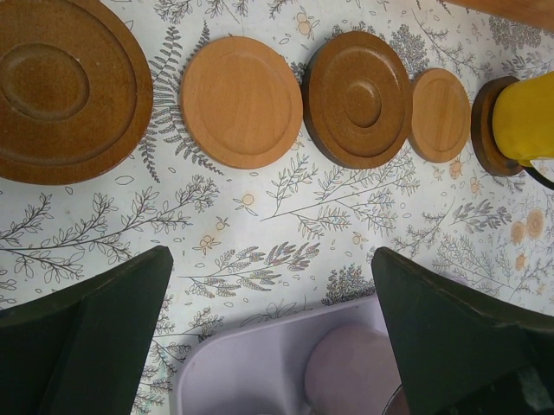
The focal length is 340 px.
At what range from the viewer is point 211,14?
224mm

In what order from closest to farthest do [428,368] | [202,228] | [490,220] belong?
[428,368] → [202,228] → [490,220]

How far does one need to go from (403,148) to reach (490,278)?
0.205m

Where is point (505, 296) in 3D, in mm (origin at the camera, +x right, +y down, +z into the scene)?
(277, 102, 406)

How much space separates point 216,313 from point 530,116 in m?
0.338

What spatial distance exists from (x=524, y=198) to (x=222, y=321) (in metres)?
0.394

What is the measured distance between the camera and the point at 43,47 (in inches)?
7.01

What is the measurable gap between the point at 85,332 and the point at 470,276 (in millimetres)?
391

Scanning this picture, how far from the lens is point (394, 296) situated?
125mm

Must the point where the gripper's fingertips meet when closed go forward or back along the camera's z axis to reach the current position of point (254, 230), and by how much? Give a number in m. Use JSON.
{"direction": "forward", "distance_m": 0.099}

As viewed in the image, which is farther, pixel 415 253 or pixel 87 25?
pixel 415 253

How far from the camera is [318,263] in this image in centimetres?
27.7

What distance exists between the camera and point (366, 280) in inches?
11.88

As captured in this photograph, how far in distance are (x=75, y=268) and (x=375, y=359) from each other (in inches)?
7.89

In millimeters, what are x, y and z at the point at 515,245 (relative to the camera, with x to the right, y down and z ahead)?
(291, 41, 409)

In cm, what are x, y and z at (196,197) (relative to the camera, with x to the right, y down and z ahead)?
(-5.5, -1.0, 22.7)

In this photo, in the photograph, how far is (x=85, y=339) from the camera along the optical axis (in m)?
0.084

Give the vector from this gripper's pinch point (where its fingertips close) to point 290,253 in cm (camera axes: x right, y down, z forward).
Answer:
(1.3, 1.4, 11.5)

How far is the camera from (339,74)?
0.862ft

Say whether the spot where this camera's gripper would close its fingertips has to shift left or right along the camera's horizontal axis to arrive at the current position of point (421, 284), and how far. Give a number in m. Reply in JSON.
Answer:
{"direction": "right", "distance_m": 0.047}

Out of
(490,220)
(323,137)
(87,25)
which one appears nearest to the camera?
(87,25)

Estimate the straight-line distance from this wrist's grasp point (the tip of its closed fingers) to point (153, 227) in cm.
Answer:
10.2

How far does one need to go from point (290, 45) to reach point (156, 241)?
17.3cm

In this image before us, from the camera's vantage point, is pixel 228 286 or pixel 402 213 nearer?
pixel 228 286

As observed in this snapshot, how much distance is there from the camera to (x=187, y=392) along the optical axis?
23.0 cm

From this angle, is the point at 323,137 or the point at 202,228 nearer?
the point at 202,228

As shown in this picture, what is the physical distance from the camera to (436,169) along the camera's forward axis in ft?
1.098
